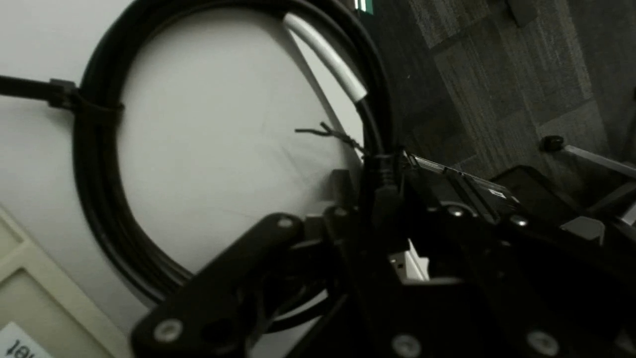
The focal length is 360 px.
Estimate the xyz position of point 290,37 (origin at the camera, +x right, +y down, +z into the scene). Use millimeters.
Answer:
(-13, -64, 163)

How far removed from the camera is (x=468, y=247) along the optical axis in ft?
0.325

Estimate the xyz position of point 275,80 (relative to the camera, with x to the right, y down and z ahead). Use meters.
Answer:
(-0.020, -0.045, 0.166)

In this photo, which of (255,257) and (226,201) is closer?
(255,257)

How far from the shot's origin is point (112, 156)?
16.5cm

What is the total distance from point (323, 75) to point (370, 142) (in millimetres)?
42

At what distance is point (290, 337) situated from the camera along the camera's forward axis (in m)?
0.194

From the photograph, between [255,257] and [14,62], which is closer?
[255,257]

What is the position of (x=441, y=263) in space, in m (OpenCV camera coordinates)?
(0.040, 0.028, 0.121)

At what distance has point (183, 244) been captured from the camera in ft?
0.605

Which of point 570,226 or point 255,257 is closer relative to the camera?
point 255,257

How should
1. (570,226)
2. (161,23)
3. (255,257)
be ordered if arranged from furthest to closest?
(570,226)
(161,23)
(255,257)

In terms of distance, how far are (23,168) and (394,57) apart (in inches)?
70.45

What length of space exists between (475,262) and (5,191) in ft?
0.635

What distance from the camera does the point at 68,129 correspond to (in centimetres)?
16.6

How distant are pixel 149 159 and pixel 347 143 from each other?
93 millimetres

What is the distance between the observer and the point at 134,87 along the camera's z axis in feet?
0.531

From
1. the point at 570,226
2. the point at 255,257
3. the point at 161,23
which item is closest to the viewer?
the point at 255,257

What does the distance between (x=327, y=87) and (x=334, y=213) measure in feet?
0.223

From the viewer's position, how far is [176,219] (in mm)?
181

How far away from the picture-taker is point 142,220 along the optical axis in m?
0.178

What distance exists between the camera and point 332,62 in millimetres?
149

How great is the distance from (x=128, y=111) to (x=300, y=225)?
10.3 cm
